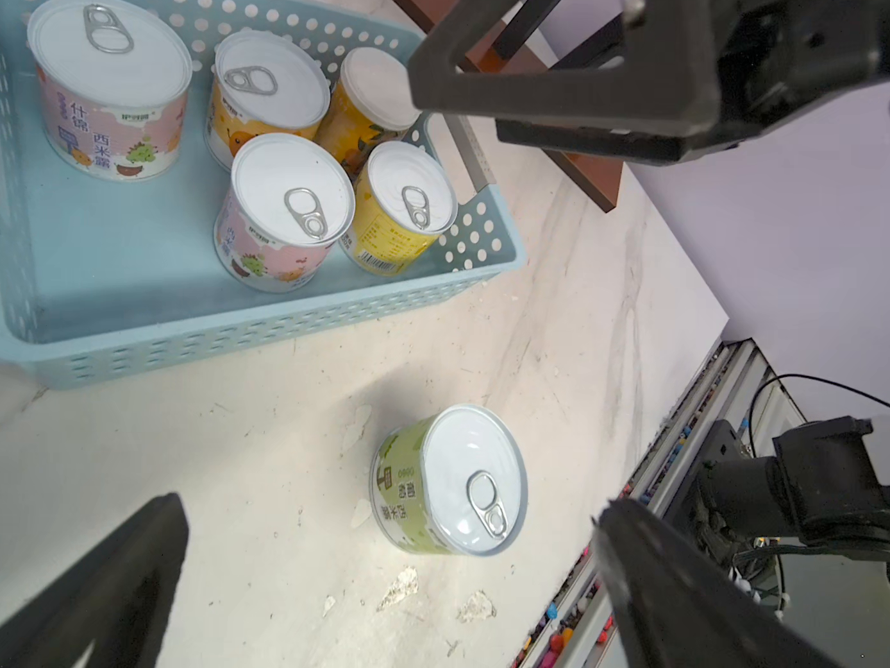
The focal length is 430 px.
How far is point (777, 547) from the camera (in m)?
0.392
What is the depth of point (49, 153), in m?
0.255
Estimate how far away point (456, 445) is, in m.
0.248
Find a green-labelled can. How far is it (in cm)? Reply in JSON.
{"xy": [450, 482], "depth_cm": 23.5}
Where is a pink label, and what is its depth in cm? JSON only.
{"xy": [111, 137], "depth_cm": 23.8}
